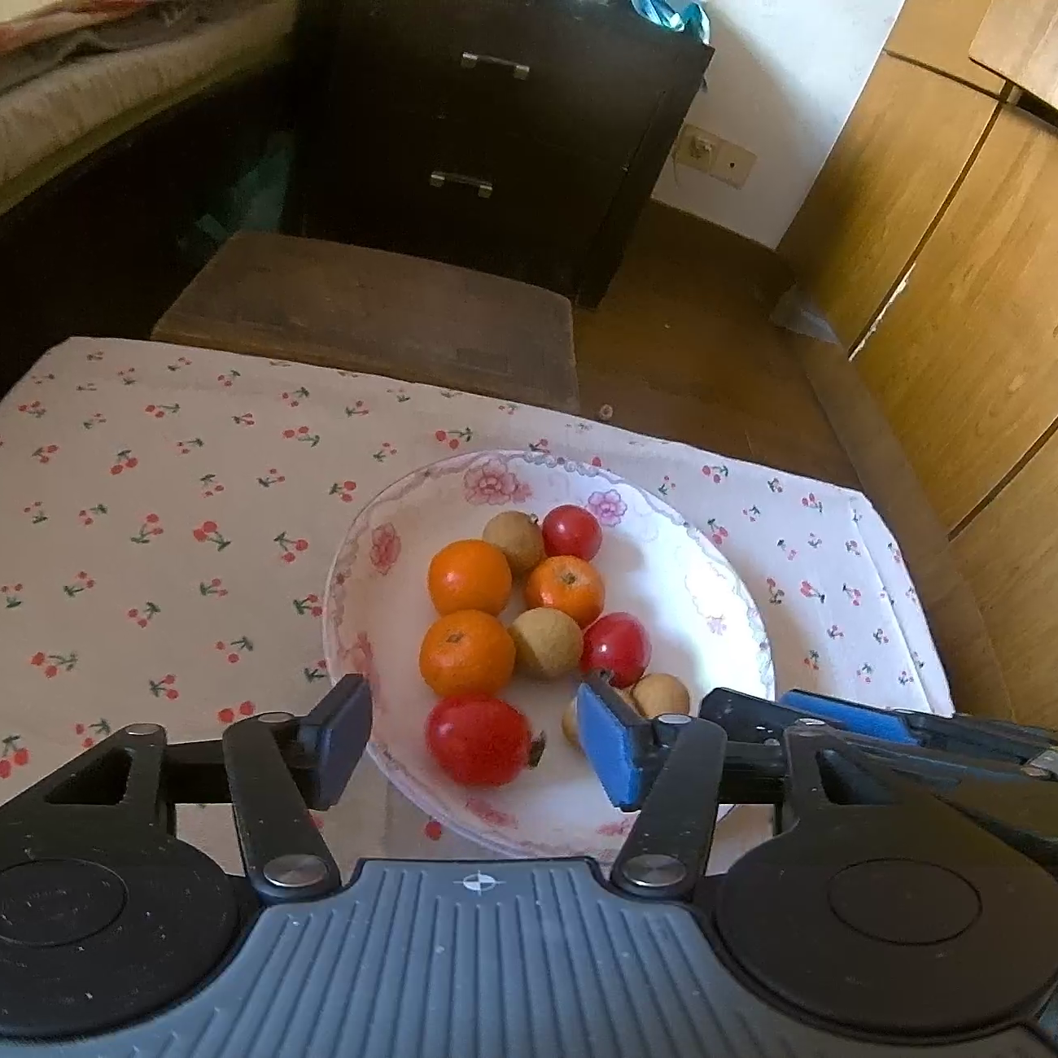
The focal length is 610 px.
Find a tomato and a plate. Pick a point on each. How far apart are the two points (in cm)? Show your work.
Tomato: pixel (478, 739), depth ≈ 19.2 cm
Plate: pixel (717, 587), depth ≈ 26.6 cm
Difference across the image ≈ 11.9 cm
Depth difference = 26.6 - 19.2 = 7.4 cm
Total distance = sqrt(difference across the image^2 + depth difference^2) = sqrt(11.9^2 + 7.4^2) = 14.0 cm
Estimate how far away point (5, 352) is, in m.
0.282
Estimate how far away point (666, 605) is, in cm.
27.4
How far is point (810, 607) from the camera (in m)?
0.309
